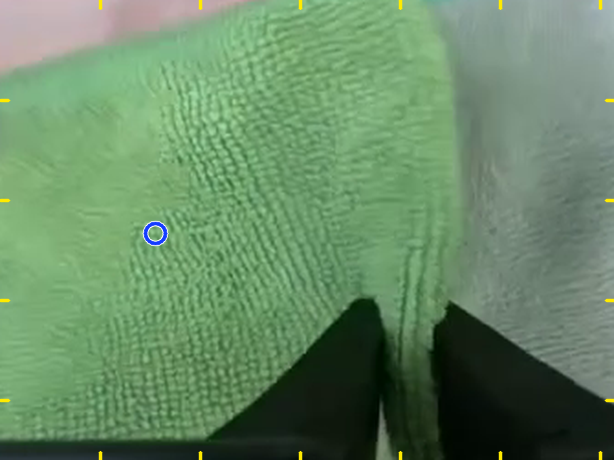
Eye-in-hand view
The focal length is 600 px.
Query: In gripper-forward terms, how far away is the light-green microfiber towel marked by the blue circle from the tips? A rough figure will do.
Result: 3 centimetres.
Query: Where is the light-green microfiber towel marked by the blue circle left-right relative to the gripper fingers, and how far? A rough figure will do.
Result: Left 5 centimetres.
